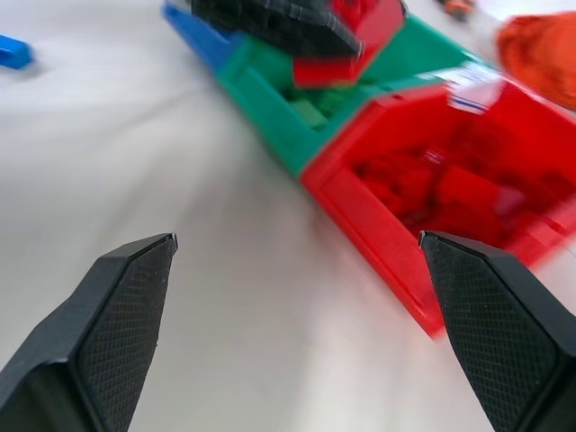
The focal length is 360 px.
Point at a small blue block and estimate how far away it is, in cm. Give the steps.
Pixel: (14, 50)
Edge pixels: (17, 39), (17, 69)
Span in the image = 69 - 39 = 30 px
Real span ≈ 2.4 cm
Distance from the camera = focal length · real span / span in the image = 360 · 2.4 / 30 = 28.8 cm
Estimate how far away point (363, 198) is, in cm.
19.9
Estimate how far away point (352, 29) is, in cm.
15.5
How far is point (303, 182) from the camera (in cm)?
21.7
